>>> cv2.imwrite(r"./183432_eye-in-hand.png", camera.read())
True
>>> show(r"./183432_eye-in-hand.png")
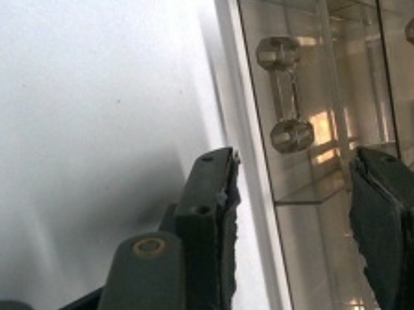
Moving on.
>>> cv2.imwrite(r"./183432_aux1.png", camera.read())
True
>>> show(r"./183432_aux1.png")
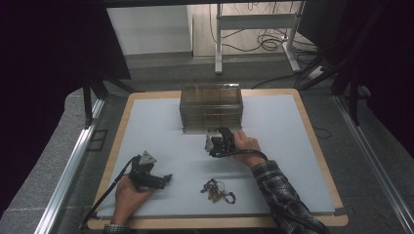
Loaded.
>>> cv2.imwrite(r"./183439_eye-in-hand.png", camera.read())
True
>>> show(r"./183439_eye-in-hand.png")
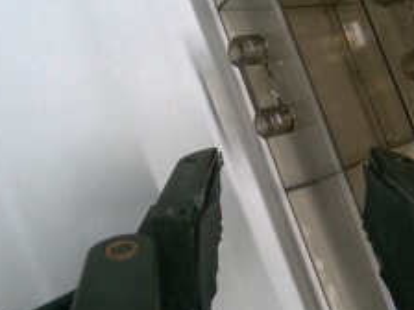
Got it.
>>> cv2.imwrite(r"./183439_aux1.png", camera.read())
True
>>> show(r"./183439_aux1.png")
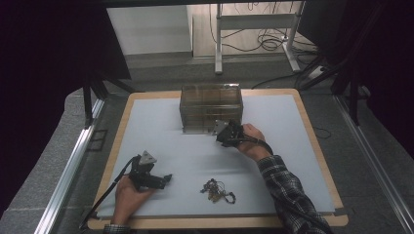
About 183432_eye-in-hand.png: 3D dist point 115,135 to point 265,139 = 6.1cm
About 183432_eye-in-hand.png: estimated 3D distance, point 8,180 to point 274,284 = 9.5cm
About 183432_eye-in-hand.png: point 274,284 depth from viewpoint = 14.0cm
